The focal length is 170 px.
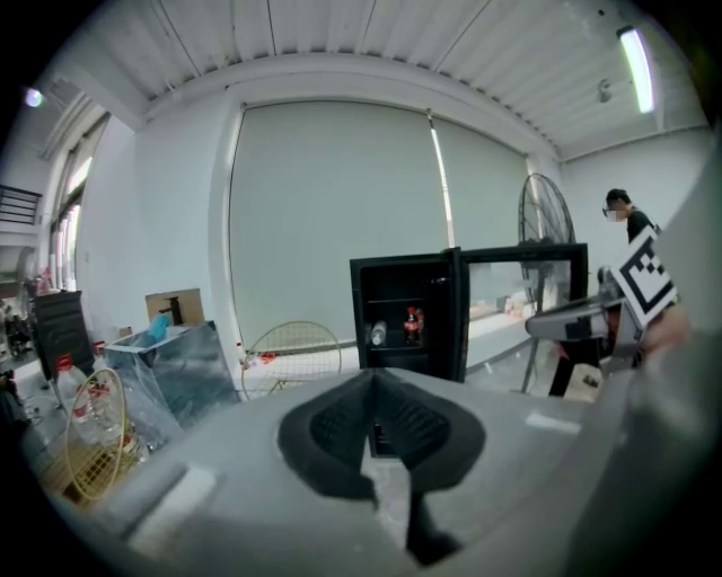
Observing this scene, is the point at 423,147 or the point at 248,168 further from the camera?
the point at 423,147

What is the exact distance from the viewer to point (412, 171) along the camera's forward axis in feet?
4.150

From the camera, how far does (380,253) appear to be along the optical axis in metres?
1.266

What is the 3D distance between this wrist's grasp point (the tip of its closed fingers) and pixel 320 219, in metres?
1.221

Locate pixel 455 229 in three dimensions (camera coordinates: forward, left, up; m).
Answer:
(1.389, -0.758, 0.492)

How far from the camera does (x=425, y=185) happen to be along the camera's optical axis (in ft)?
4.260

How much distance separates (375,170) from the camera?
1201mm

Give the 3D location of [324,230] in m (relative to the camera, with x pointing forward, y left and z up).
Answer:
(1.164, 0.331, 0.387)

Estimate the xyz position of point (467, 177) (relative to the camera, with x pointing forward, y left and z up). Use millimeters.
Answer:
(1385, -963, 1061)

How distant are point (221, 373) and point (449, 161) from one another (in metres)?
2.490

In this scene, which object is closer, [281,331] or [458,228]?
[281,331]

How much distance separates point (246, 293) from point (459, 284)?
1.326 metres

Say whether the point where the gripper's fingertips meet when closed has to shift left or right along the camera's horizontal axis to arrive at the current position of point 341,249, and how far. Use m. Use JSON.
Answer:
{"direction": "left", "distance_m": 0.219}

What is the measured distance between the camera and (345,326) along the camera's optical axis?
1260 millimetres

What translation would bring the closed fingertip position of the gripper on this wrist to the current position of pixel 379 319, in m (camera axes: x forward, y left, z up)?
(0.783, -0.042, -0.137)

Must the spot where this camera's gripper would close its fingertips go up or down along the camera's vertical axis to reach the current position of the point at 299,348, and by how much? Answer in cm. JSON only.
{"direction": "down", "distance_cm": 45.0}

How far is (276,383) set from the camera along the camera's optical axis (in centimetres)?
90.2

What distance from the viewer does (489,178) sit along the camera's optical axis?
1.441m

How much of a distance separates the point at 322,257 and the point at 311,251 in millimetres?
83

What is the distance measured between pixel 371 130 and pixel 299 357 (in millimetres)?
1972

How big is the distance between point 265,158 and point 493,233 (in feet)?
7.165

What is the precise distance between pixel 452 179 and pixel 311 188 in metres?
1.257

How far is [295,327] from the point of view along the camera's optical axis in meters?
1.183

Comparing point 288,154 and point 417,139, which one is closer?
point 288,154

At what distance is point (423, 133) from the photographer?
4.146 ft
